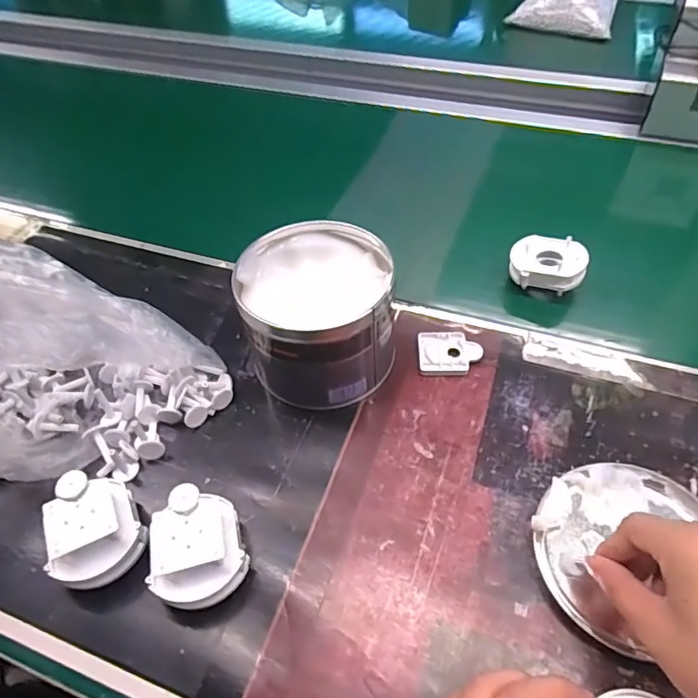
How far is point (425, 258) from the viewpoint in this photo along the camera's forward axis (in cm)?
59.2

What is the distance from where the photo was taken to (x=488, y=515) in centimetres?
39.3

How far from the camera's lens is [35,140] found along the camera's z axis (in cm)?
76.3

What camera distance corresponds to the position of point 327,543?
15.14 inches

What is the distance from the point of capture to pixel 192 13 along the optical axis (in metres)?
1.737

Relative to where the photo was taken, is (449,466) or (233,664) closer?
(233,664)

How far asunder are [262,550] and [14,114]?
69.8 cm

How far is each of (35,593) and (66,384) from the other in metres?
0.175

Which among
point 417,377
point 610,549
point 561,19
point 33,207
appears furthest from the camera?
point 561,19

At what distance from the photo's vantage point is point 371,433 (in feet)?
1.444

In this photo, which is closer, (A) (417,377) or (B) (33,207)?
(A) (417,377)

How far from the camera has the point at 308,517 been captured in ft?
1.306

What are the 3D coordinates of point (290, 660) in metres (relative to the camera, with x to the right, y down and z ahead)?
(-0.037, 0.197, 0.340)

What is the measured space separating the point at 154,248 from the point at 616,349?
1.613 ft

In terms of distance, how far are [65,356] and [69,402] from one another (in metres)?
0.066

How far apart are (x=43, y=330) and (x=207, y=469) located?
0.166 metres

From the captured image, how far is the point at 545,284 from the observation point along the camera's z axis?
0.521 meters

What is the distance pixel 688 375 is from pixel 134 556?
47.0cm

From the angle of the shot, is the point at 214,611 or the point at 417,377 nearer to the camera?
the point at 214,611

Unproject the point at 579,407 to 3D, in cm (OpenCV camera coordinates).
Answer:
(19.2, 4.8, 44.7)

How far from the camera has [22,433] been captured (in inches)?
17.02

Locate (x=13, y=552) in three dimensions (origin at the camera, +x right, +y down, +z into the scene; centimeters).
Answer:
(-24.5, 14.8, 39.2)

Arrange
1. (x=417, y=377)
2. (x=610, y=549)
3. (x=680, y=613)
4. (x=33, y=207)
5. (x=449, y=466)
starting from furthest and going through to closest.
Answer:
(x=33, y=207)
(x=417, y=377)
(x=449, y=466)
(x=610, y=549)
(x=680, y=613)
